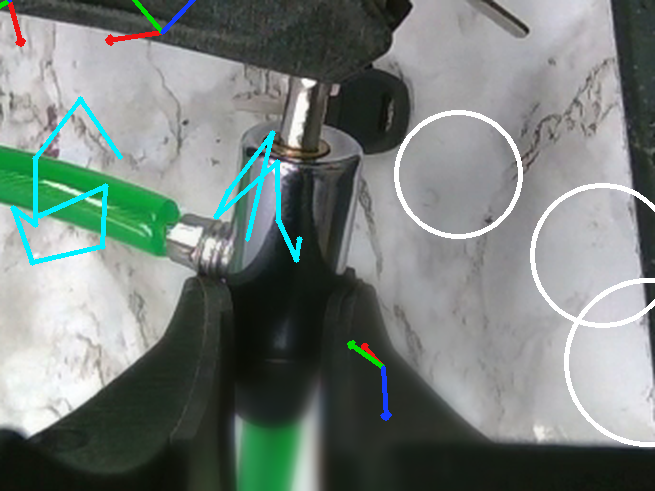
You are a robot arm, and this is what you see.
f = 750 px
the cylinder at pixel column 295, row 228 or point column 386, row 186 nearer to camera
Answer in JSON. {"estimate": "cylinder at pixel column 295, row 228"}
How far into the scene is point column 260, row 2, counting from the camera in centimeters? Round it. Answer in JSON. {"estimate_cm": 11}
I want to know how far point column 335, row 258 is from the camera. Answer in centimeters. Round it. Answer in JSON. {"estimate_cm": 13}
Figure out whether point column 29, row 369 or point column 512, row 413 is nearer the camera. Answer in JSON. {"estimate": "point column 512, row 413"}
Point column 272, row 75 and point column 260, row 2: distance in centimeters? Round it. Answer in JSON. {"estimate_cm": 14}
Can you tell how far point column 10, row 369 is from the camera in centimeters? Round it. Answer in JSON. {"estimate_cm": 30}
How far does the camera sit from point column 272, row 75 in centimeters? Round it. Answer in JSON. {"estimate_cm": 25}
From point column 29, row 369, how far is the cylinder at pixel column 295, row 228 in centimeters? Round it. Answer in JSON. {"estimate_cm": 21}
